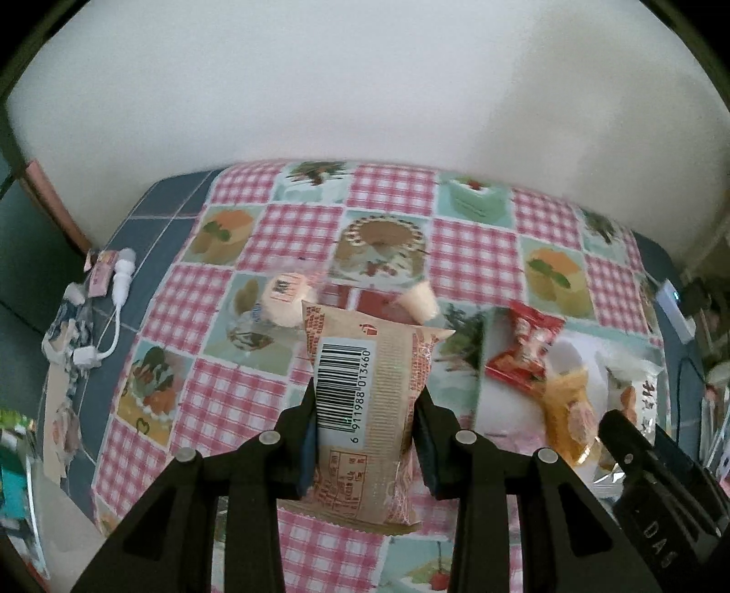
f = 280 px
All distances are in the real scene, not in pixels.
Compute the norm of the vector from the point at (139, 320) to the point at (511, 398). 19 in
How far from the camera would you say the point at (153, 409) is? 10 in
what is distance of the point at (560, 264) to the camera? 13 in
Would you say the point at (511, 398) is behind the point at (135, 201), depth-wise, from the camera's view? no
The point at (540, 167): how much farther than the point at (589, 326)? 4 in
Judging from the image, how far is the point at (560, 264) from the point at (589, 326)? 4 in
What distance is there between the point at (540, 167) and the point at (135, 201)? 40 in
